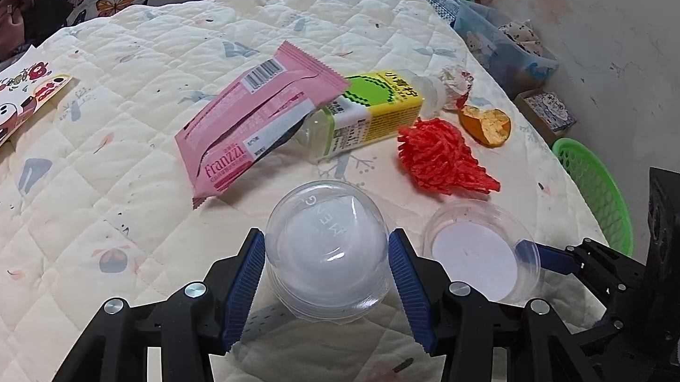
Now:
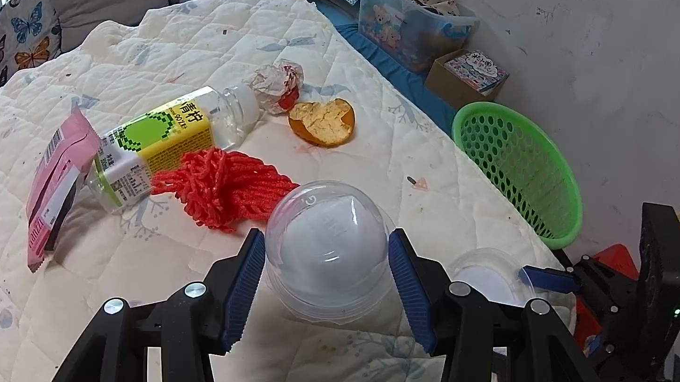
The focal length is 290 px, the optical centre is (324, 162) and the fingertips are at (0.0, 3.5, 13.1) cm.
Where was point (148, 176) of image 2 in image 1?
[364, 133]
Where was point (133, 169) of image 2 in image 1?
[359, 122]
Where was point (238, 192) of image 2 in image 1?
[458, 162]
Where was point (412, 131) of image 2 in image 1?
[537, 148]
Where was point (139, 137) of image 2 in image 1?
[363, 94]
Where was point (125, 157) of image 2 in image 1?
[354, 108]
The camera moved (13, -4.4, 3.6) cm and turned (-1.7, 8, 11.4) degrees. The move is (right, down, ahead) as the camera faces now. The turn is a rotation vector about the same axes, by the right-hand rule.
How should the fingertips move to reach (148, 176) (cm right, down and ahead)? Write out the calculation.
Same point in image 1: (364, 133)
Lens distortion: too large to triangulate
Depth: about 19.4 cm
Right of the camera: about -13.6 cm
Down from the camera: about 1.1 cm
Offset = (right, down, depth) - fingertips = (-13.6, 1.1, 19.4) - (0.0, 3.5, 13.1) = (-13.6, -2.4, 6.3) cm
Between the fingers? no
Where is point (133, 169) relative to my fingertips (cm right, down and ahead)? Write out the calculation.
Same point in image 1: (359, 122)
Lens distortion: too large to triangulate
Depth: about 17.9 cm
Right of the camera: about -14.0 cm
Down from the camera: about 0.5 cm
Offset = (right, down, depth) - fingertips = (-14.0, 0.5, 17.9) - (0.0, 3.5, 13.1) = (-14.0, -3.0, 4.8) cm
Between the fingers? no
